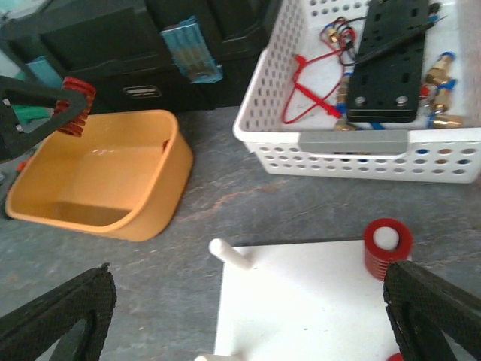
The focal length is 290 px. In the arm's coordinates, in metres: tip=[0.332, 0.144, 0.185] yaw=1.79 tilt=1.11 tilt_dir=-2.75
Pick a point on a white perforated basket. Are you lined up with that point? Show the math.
White perforated basket: at (446, 154)
Spot straight below the gripper: (312, 338)
Offset right in the picture ≈ 0.122 m
Offset up in the picture ≈ 0.113 m
Picture right, in the arm's axes = (cos(yaw), sin(yaw)) = (cos(1.79), sin(1.79)) = (-0.217, 0.976)
Picture up, in the arm's axes = (-sin(yaw), cos(yaw)) = (-0.976, -0.217)
Move = offset right × picture right + offset up × picture up = 0.122 × (-0.217, 0.976) + 0.113 × (-0.976, -0.217) = (-0.137, 0.095) m
New position = tip + move = (0.332, 0.144) + (-0.137, 0.095) = (0.195, 0.239) m
Distance to move = √((-0.137)² + 0.095²) = 0.167 m
Lined up (within 0.02 m)? 0.167 ≥ 0.02, so no
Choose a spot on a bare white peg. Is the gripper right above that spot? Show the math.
Bare white peg: at (219, 247)
Spot straight below the gripper: (312, 338)
Offset right in the picture ≈ -0.054 m
Offset up in the picture ≈ 0.057 m
Picture right, in the arm's axes = (cos(yaw), sin(yaw)) = (cos(1.79), sin(1.79)) = (-0.217, 0.976)
Picture up, in the arm's axes = (-sin(yaw), cos(yaw)) = (-0.976, -0.217)
Move = offset right × picture right + offset up × picture up = -0.054 × (-0.217, 0.976) + 0.057 × (-0.976, -0.217) = (-0.044, -0.065) m
New position = tip + move = (0.332, 0.144) + (-0.044, -0.065) = (0.288, 0.079) m
Distance to move = √((-0.044)² + (-0.065)²) = 0.078 m
Lined up (within 0.02 m)? 0.078 ≥ 0.02, so no
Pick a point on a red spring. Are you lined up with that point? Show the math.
Red spring: at (72, 128)
Spot straight below the gripper: (312, 338)
Offset right in the picture ≈ -0.183 m
Offset up in the picture ≈ 0.168 m
Picture right, in the arm's axes = (cos(yaw), sin(yaw)) = (cos(1.79), sin(1.79)) = (-0.217, 0.976)
Picture up, in the arm's axes = (-sin(yaw), cos(yaw)) = (-0.976, -0.217)
Move = offset right × picture right + offset up × picture up = -0.183 × (-0.217, 0.976) + 0.168 × (-0.976, -0.217) = (-0.124, -0.215) m
New position = tip + move = (0.332, 0.144) + (-0.124, -0.215) = (0.208, -0.071) m
Distance to move = √((-0.124)² + (-0.215)²) = 0.248 m
Lined up (within 0.02 m)? 0.248 ≥ 0.02, so no
